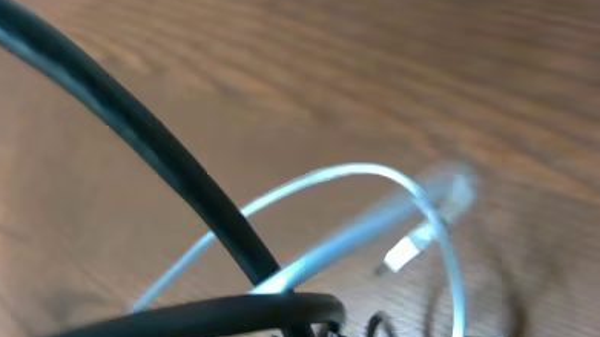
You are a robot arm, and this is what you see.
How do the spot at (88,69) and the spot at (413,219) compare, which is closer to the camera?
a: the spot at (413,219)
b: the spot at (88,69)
b
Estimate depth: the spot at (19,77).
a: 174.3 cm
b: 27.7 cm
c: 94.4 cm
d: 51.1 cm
d
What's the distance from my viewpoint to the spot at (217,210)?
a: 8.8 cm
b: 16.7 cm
a
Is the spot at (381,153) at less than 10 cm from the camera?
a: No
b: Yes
a
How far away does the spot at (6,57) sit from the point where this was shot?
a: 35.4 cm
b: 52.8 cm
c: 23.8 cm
b
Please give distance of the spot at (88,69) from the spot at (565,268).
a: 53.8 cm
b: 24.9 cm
b
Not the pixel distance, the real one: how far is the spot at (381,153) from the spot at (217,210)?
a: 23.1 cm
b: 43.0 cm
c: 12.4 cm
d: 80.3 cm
a
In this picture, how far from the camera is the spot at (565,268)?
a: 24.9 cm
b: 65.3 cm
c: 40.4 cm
a
